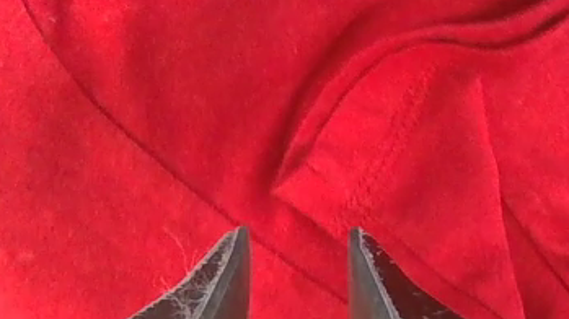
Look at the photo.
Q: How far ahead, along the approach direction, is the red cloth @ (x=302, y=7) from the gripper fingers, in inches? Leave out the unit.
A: 3.2
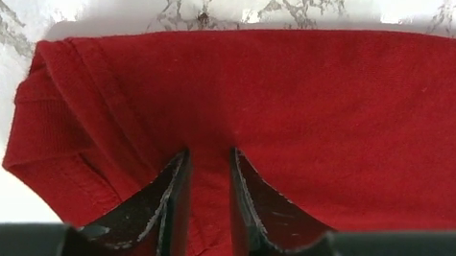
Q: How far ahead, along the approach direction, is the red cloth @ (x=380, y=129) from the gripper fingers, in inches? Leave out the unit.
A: 0.4
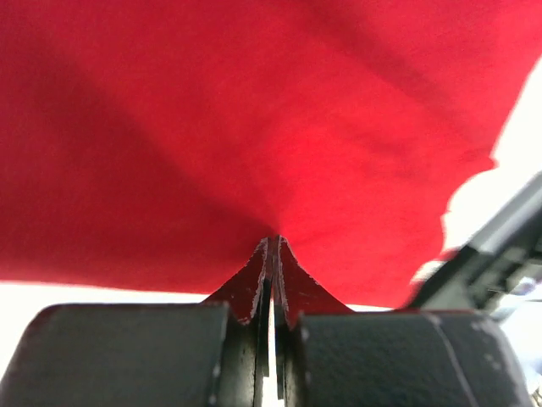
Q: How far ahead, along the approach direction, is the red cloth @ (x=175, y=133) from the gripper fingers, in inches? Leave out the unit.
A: 0.4
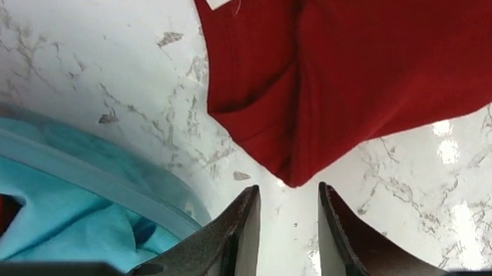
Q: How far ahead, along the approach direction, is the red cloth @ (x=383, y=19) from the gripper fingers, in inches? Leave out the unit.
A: 3.3
